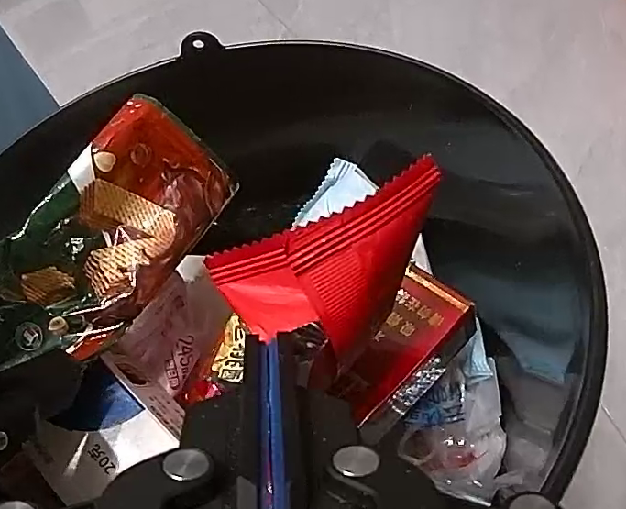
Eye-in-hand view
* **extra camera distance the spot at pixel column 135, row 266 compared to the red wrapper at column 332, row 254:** 2.5 cm
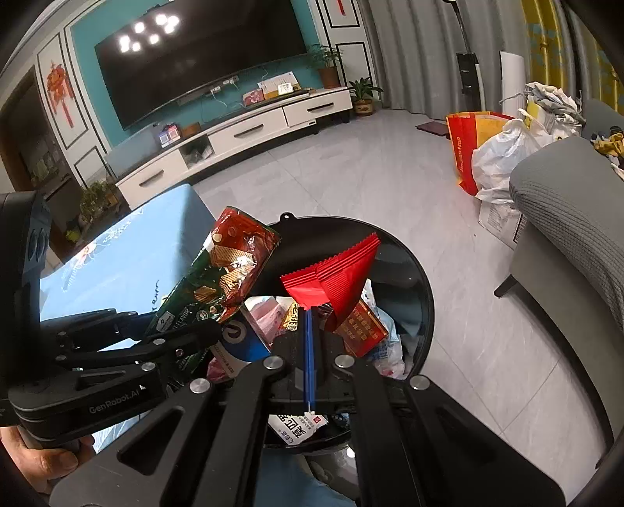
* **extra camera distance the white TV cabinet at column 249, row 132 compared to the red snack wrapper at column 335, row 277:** 145.3 cm
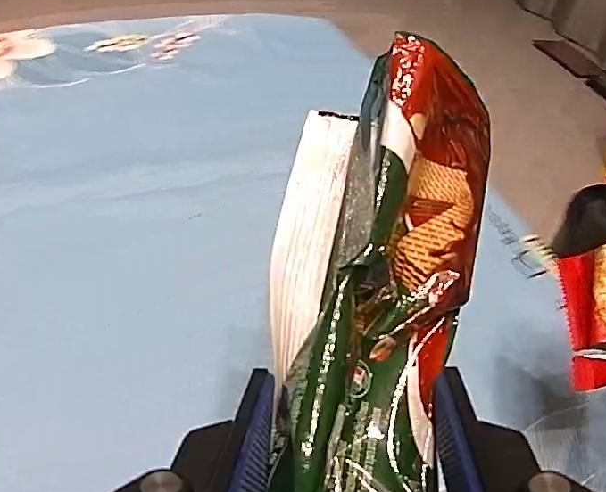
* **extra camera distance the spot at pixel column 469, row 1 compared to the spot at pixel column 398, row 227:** 200.1 cm
